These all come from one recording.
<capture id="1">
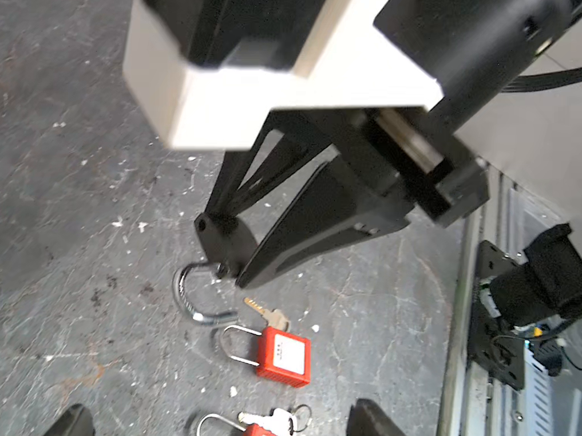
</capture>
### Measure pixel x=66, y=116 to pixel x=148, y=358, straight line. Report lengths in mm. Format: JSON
{"estimate_mm": 260}

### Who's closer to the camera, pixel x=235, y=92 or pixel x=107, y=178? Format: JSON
{"estimate": "pixel x=235, y=92"}

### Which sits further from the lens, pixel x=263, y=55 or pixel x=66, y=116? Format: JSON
{"estimate": "pixel x=66, y=116"}

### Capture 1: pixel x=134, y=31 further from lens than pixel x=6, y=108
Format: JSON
{"estimate": false}

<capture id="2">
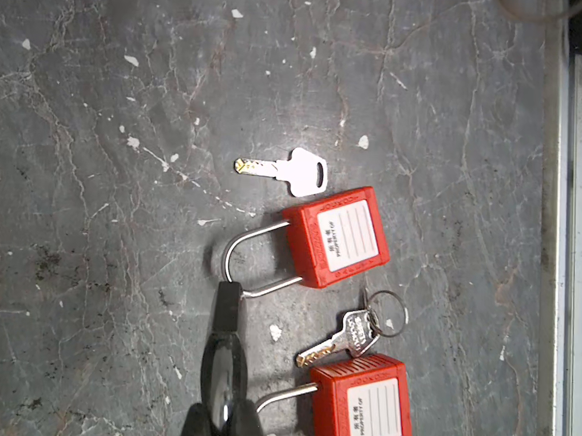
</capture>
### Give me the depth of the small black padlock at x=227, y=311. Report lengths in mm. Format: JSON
{"estimate_mm": 112}

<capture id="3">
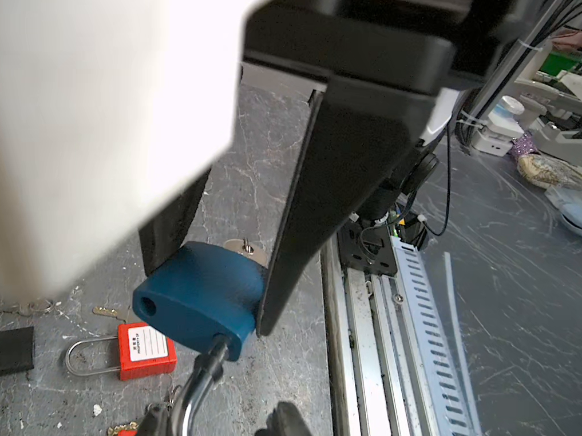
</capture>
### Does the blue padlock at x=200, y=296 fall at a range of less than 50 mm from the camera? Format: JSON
{"estimate": false}

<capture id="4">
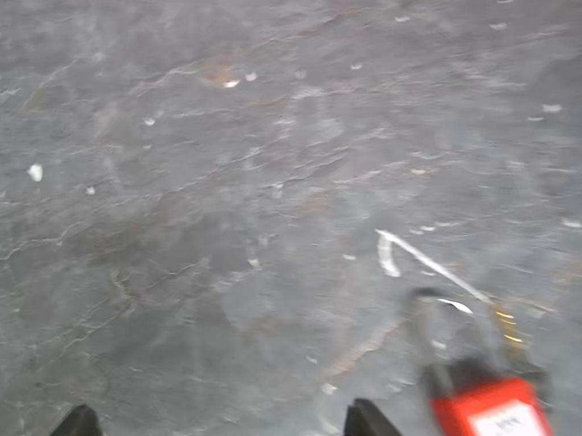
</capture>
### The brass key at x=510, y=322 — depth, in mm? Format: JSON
{"estimate_mm": 235}

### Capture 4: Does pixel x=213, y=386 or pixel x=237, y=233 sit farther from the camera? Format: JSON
{"estimate": "pixel x=237, y=233"}

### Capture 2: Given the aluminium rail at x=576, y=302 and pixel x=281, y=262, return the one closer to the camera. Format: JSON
{"estimate": "pixel x=281, y=262"}

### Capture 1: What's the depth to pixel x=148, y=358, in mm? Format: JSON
{"estimate_mm": 308}

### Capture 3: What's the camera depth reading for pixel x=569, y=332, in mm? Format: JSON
{"estimate_mm": 545}

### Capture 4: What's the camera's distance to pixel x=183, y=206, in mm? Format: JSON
{"estimate_mm": 213}

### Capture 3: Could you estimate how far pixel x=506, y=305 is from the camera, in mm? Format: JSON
{"estimate_mm": 536}

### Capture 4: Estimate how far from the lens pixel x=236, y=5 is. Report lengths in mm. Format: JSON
{"estimate_mm": 271}

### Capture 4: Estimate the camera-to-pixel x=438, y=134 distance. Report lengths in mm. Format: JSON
{"estimate_mm": 269}

